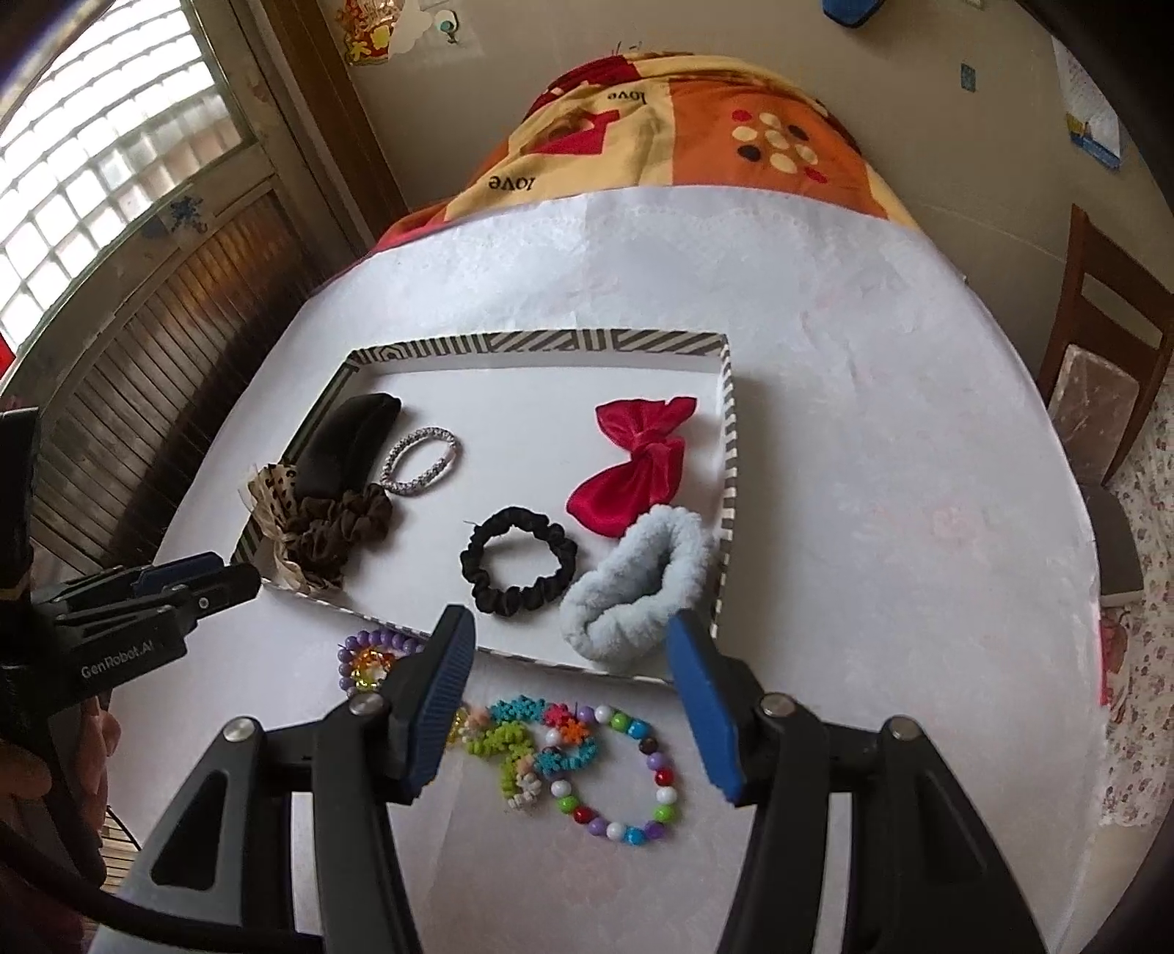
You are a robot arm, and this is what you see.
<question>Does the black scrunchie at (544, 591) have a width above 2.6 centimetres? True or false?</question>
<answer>True</answer>
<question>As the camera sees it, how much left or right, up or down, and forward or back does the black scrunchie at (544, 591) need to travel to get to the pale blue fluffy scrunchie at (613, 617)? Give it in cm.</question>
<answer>3.2 to the right, 0.2 down, 4.8 back</answer>
